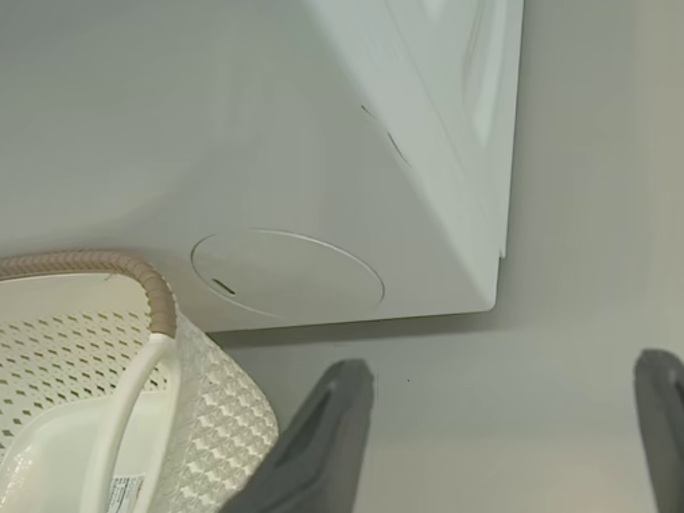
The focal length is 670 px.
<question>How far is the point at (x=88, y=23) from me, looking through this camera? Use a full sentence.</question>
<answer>In this image, the depth of the point at (x=88, y=23) is roughly 25.7 cm.</answer>
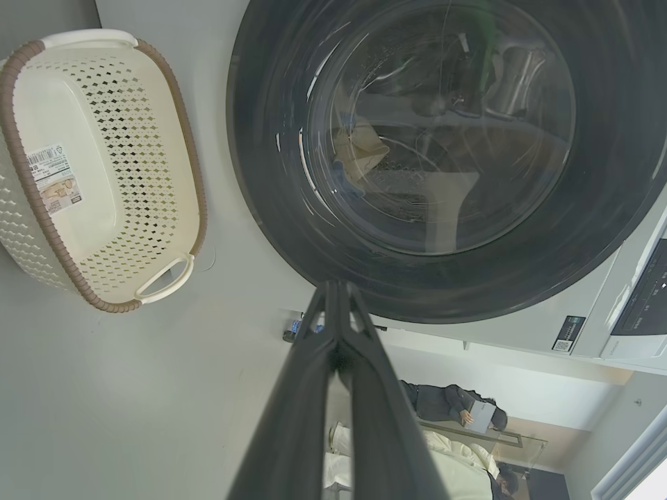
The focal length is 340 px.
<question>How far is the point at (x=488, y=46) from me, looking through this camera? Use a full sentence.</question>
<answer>In this image, the depth of the point at (x=488, y=46) is roughly 34.1 cm.</answer>
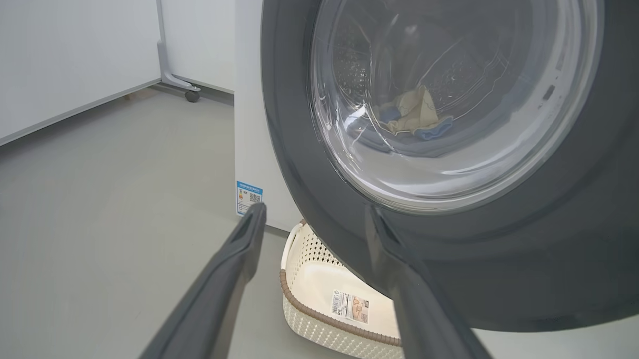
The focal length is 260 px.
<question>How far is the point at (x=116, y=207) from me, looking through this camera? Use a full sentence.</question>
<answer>In this image, the depth of the point at (x=116, y=207) is roughly 63.3 cm.</answer>
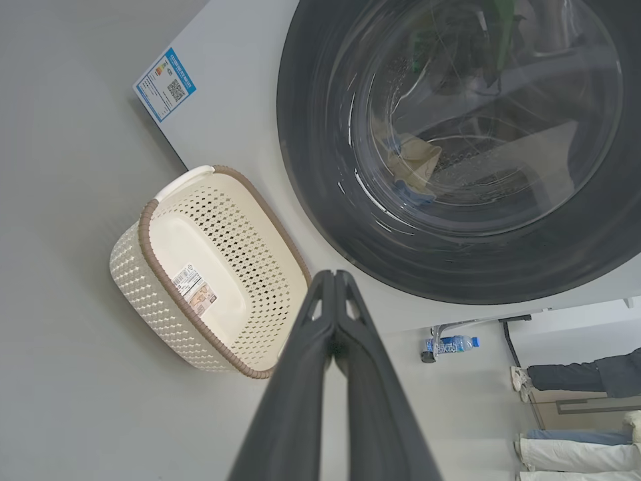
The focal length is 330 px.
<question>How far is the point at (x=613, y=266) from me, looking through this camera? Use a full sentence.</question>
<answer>In this image, the depth of the point at (x=613, y=266) is roughly 34.5 cm.</answer>
